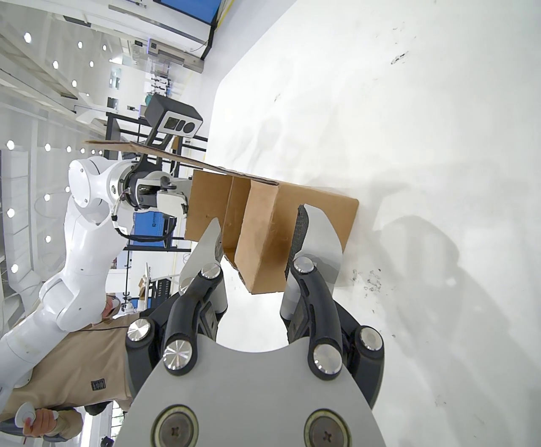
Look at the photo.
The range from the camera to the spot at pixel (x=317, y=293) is 7.3 cm.
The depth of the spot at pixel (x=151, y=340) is 6.6 cm.
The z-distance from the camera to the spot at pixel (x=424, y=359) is 11.1 cm.
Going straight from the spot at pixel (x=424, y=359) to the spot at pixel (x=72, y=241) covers 45.6 cm.
